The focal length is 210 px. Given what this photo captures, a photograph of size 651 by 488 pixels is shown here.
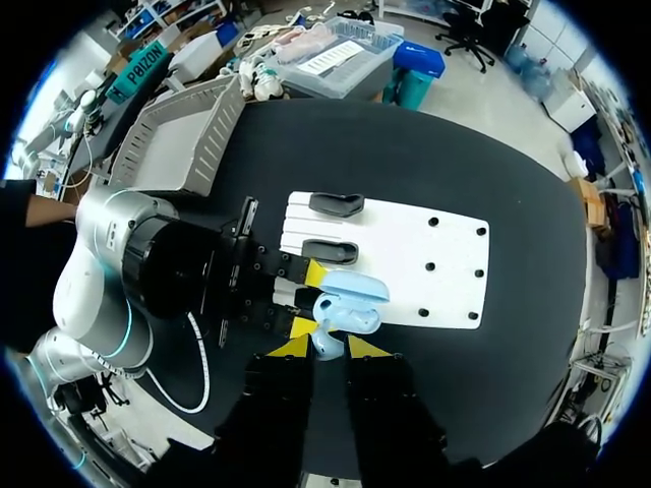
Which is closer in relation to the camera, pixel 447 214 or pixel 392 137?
pixel 447 214

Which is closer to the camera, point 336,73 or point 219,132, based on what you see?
point 219,132

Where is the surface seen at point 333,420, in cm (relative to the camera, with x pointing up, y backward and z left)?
(-25.8, -26.2, -0.5)

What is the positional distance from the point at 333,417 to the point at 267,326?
228 mm

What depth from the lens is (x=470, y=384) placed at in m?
0.243

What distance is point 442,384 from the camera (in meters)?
0.249

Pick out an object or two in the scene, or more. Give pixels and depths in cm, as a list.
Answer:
- counter [407,153]: 28.6 cm
- pale blue case [353,301]: 14.5 cm
- grey basket [198,137]: 23.9 cm
- white board [432,249]: 26.2 cm

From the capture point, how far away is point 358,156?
11.56 inches

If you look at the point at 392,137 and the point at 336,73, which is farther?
the point at 336,73

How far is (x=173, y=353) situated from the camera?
0.989ft

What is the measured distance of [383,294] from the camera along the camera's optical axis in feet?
0.444

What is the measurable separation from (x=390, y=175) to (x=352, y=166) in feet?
0.185

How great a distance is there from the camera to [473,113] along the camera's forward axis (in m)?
1.041

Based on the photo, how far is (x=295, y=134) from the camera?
0.310 meters

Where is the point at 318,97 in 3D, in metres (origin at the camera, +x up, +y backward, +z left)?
(0.425, -0.461, 0.030)

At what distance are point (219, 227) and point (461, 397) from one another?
0.481 m

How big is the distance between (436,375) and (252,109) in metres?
0.562

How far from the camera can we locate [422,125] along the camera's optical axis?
288 mm
